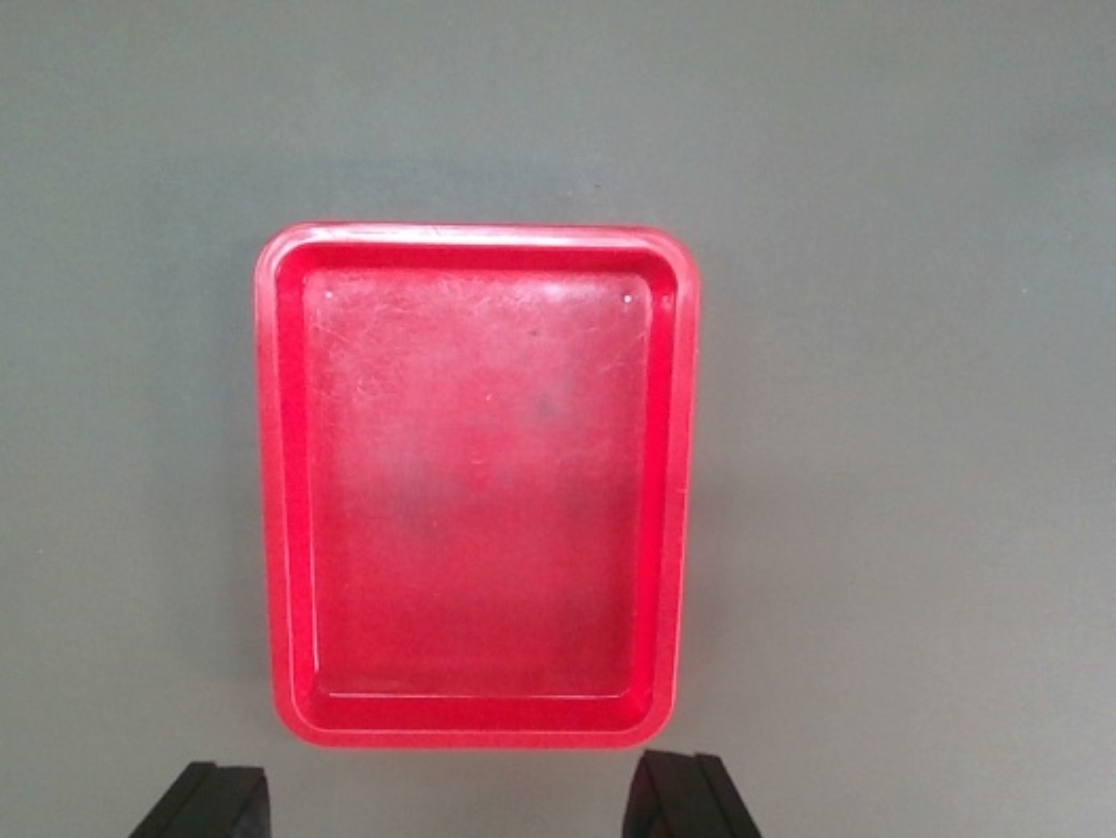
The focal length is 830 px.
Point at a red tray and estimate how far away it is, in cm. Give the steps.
Pixel: (475, 388)
Endpoints: (471, 744), (476, 225)
Apparent size = √((476 - 471)² + (744 - 225)²) = 519 px
Actual size ≈ 33.0 cm
Depth = focal length × actual size / apparent size = 830 × 33.0 / 519 = 52.8 cm
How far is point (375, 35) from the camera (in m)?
0.483
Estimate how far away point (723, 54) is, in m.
0.488
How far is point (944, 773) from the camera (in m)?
0.590
